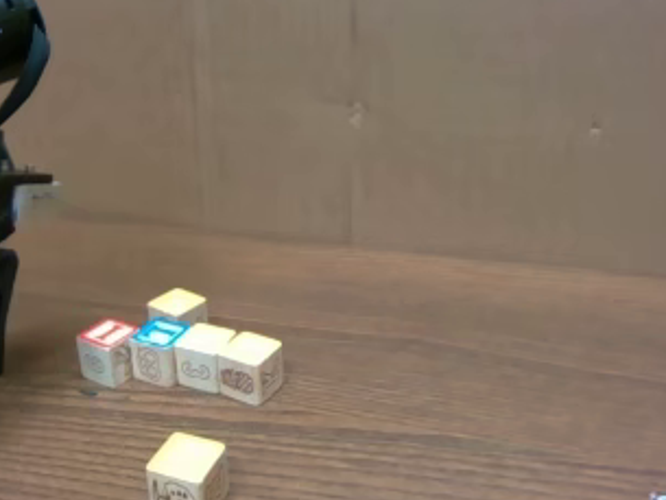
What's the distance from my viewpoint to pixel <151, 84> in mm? 643 mm
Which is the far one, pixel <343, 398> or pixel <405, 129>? Pixel <405, 129>
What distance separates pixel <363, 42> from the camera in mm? 580 mm
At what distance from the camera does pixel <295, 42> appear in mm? 594 mm
